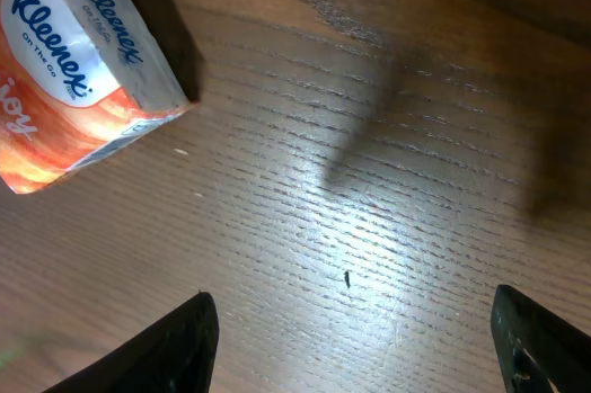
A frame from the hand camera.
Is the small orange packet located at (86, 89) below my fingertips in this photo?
No.

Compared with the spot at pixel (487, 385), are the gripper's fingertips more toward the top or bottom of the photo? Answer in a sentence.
The gripper's fingertips are closer to the top edge than the spot at pixel (487, 385).

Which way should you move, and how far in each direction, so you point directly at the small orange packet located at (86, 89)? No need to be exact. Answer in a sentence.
The lateral and vertical move bringing the gripper in line with the small orange packet located at (86, 89) is 73 mm left and 54 mm up.

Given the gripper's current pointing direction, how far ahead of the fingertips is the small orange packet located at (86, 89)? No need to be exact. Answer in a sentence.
The axial distance from the jaws to the small orange packet located at (86, 89) is 32 mm.

